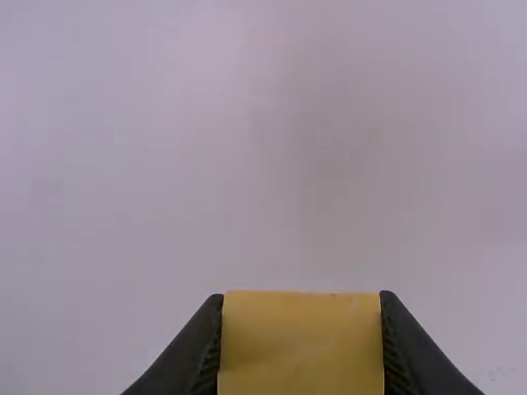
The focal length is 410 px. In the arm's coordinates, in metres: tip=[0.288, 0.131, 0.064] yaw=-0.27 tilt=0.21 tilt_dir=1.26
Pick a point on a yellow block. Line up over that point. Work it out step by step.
Yellow block: at (301, 355)
Where the gripper would land: (303, 317)
Gap right in the picture ≈ 0.000 m
Gap up in the picture ≈ 0.003 m
Picture right, in the arm's axes = (cos(yaw), sin(yaw)) = (cos(-0.27), sin(-0.27)) = (0.964, -0.267)
Picture up, in the arm's axes = (-sin(yaw), cos(yaw)) = (0.267, 0.964)
Move = gap right × picture right + gap up × picture up = 0.000 × (0.964, -0.267) + 0.003 × (0.267, 0.964) = (0.001, 0.003) m
Goal = tip + move = (0.288, 0.131) + (0.001, 0.003) = (0.289, 0.134) m
Distance to move = √(0.001² + 0.003²) = 0.003 m
Already lined up (within 0.02 m)? 0.003 < 0.02, so yes
